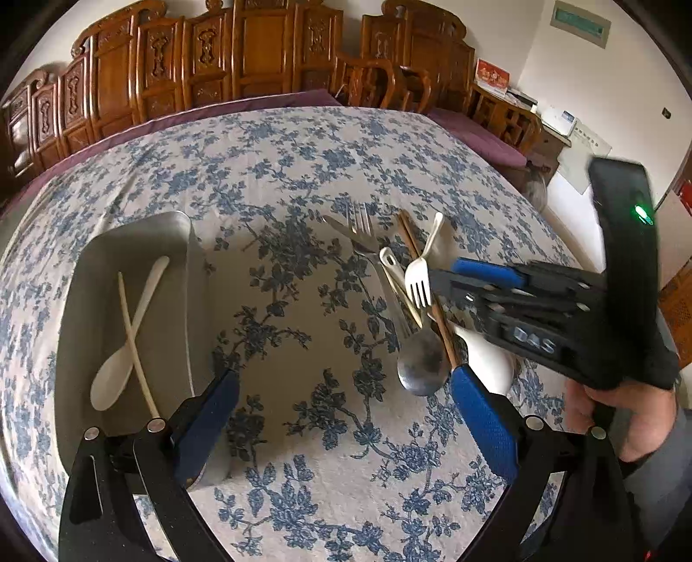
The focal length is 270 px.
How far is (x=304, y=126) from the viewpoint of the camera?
16.83 inches

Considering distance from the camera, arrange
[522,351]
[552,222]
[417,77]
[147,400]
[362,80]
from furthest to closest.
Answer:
[552,222]
[362,80]
[417,77]
[147,400]
[522,351]

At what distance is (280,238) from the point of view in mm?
255

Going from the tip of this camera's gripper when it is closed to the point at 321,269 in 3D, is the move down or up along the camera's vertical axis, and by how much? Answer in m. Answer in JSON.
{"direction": "up", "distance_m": 0.057}

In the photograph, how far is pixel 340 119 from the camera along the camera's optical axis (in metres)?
0.477

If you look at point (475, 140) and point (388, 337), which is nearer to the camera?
point (388, 337)

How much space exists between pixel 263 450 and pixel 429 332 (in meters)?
0.155

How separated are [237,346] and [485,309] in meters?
0.171

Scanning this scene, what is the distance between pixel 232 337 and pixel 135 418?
107 mm

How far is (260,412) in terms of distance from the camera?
0.536 feet

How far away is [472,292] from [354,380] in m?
0.103

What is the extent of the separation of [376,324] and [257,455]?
0.136 meters

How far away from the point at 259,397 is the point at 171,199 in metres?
0.272

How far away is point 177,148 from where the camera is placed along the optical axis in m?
0.351

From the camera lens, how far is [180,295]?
20.1cm

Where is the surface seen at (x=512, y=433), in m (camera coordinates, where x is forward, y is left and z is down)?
(0.061, -0.051, 0.042)

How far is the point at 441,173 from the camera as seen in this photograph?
391 millimetres

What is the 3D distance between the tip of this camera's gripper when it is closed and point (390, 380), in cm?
7.5

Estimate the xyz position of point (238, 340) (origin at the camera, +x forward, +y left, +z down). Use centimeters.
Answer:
(19.0, 8.2, 3.5)

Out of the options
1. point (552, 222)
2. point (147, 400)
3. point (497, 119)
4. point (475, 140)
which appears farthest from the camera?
point (552, 222)

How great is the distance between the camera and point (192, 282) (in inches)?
6.35

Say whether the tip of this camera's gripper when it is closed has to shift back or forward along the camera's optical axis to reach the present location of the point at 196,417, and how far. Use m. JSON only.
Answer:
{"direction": "back", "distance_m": 0.060}

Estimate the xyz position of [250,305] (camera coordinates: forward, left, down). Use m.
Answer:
(0.208, 0.078, 0.010)

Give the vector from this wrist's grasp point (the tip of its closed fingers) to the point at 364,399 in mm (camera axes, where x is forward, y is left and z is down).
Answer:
(49, -14, 41)

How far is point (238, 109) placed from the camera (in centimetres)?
75.2

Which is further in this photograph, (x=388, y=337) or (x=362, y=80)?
(x=362, y=80)

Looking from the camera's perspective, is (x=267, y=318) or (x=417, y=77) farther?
(x=417, y=77)
